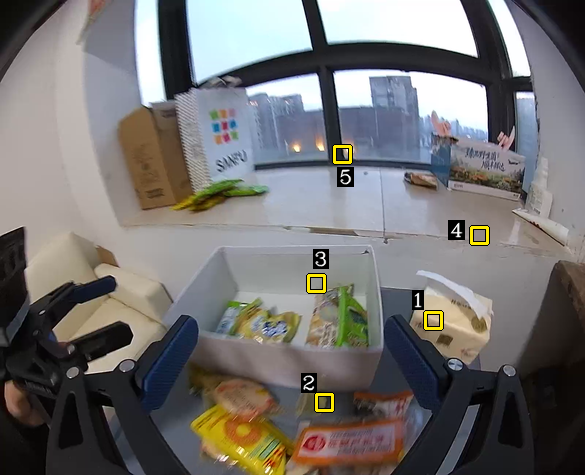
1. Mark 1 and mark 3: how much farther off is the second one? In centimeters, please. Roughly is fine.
About 16 centimeters further away.
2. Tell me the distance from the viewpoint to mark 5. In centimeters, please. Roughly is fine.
Approximately 86 centimeters.
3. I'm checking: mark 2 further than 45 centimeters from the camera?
No
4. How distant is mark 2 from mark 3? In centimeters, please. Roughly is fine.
Estimated: 23 centimeters.
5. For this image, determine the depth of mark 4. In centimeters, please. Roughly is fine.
I'd say 33 centimeters.
